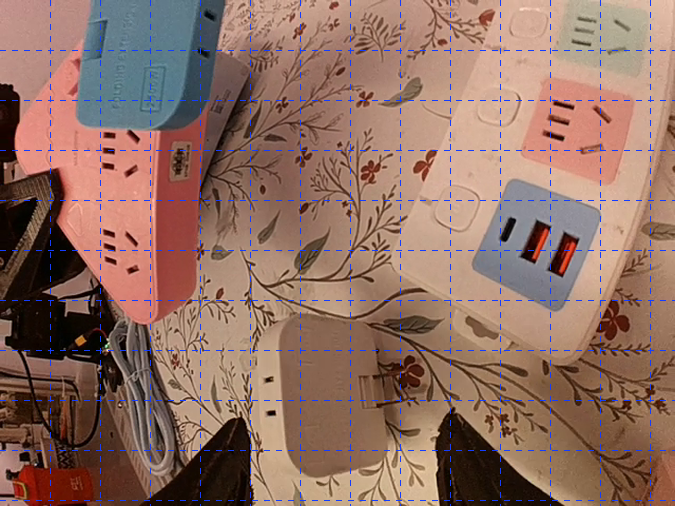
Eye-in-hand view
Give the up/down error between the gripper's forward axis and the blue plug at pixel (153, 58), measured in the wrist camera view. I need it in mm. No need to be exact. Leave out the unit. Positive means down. -103
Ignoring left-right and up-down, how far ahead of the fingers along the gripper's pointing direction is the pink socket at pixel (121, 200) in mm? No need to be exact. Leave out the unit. 60
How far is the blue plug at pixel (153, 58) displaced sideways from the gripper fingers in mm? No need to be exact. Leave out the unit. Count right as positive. -58
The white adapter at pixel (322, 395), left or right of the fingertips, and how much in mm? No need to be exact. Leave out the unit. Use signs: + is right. -7
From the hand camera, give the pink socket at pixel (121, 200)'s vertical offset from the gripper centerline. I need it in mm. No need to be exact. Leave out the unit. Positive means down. -52
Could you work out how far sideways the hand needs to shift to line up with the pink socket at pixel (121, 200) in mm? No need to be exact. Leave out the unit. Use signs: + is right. -89
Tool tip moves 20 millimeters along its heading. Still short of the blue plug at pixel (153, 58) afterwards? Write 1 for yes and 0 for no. 1
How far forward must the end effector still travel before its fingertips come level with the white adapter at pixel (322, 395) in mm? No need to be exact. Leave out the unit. 21
